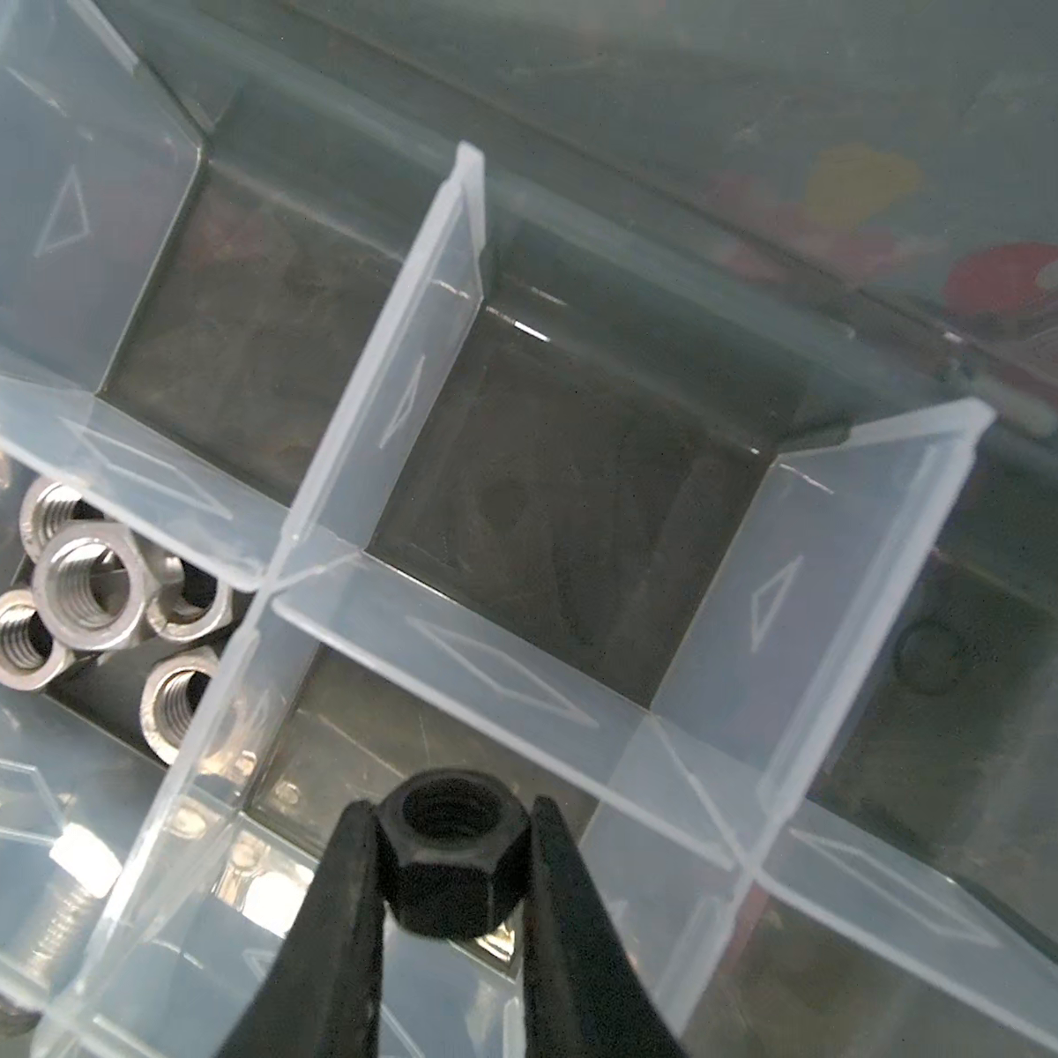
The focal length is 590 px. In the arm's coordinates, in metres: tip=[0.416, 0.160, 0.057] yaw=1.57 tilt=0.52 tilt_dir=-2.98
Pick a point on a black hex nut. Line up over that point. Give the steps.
Black hex nut: at (443, 871)
Going straight down, the gripper lands at: (448, 844)
Offset right in the picture ~ 0.001 m
Offset up in the picture ~ 0.005 m (measured in the arm's xy plane; from this camera angle, the point appears below the landing spot)
Picture right, in the arm's axes = (cos(yaw), sin(yaw)) = (cos(1.57), sin(1.57)) = (0.001, 1.000)
Picture up, in the arm's axes = (-sin(yaw), cos(yaw)) = (-1.000, 0.001)
Move = offset right * picture right + offset up * picture up = 0.001 * (0.001, 1.000) + 0.005 * (-1.000, 0.001) = (-0.005, 0.001) m
Target = tip + move = (0.416, 0.160) + (-0.005, 0.001) = (0.411, 0.161) m
Length of the move = sqrt((-0.005)**2 + 0.001**2) = 0.005 m
Lined up to begin with (within 0.02 m)? 0.005 < 0.02, so yes
